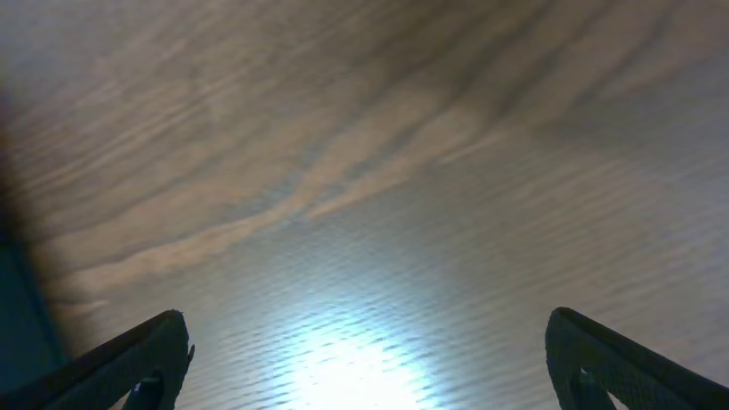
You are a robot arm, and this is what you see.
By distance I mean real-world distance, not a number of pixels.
<question>Can you measure the spot at (146, 214) to the spot at (24, 306)?</question>
<answer>The distance is about 102 millimeters.</answer>
<question>What depth does the camera see the spot at (492, 195) at?</question>
<answer>Looks like 182 millimeters.</answer>
<question>The spot at (676, 263) nearer to the lens than the spot at (191, 297)?</question>
<answer>yes</answer>
<question>what is distance between the spot at (51, 278) and the spot at (516, 108)</question>
<answer>Approximately 296 millimeters.</answer>
<question>the depth at the spot at (24, 306)?</question>
<answer>I'd say 229 millimeters.</answer>
<question>dist the spot at (492, 195) to the spot at (191, 297)?</question>
<answer>I get 179 millimeters.</answer>
<question>Which is closer: the spot at (516, 108), the spot at (51, 278)?</question>
<answer>The spot at (516, 108) is closer to the camera.</answer>
<question>Compute the depth of the spot at (146, 214) in camera coordinates.</question>
<answer>Approximately 219 millimeters.</answer>
